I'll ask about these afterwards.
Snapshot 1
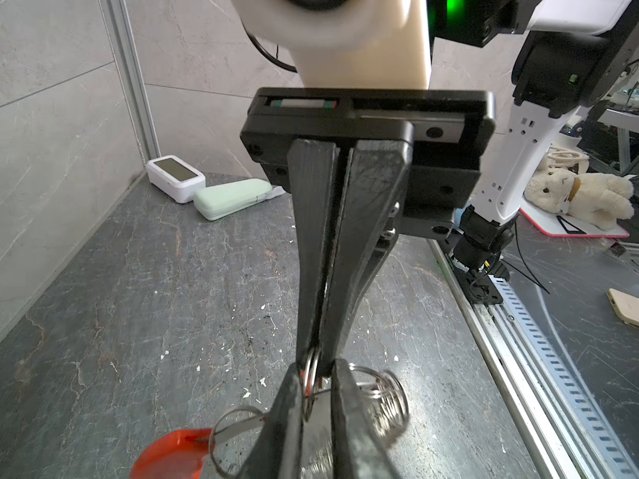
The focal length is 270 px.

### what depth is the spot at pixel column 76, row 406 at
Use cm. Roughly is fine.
33cm

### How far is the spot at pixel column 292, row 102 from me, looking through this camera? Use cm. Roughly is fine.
11cm

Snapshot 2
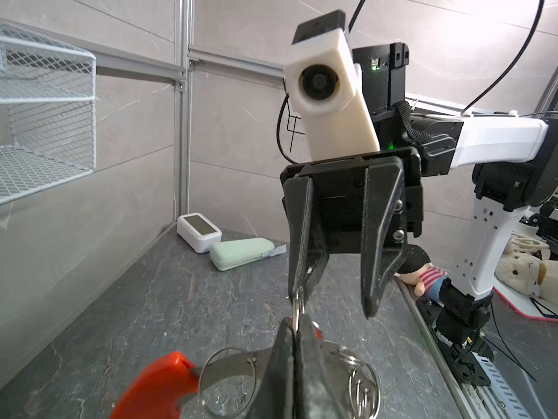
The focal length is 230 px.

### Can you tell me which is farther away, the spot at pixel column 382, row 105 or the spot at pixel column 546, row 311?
The spot at pixel column 546, row 311

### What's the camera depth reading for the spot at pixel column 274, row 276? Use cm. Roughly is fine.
63cm

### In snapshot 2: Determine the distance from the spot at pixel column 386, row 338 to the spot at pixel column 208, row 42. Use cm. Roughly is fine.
82cm

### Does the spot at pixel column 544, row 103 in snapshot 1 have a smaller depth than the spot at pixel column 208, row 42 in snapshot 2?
Yes

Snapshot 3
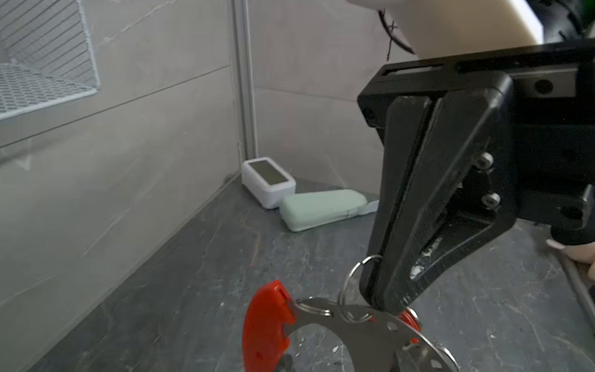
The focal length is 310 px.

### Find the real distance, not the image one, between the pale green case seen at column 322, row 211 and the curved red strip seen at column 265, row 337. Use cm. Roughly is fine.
45cm

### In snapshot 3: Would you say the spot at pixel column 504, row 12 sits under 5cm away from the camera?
No

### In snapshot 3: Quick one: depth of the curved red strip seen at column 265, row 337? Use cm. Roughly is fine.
16cm

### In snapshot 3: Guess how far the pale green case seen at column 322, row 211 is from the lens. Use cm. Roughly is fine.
60cm

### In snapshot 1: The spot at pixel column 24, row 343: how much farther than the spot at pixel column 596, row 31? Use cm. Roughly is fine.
9cm

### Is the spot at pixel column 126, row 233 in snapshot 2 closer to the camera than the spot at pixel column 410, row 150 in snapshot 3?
No

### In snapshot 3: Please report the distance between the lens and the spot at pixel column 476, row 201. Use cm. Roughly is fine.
12cm

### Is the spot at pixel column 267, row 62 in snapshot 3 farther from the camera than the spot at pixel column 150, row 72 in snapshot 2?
Yes

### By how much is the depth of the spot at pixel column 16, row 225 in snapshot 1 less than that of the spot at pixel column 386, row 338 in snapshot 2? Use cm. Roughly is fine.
12cm

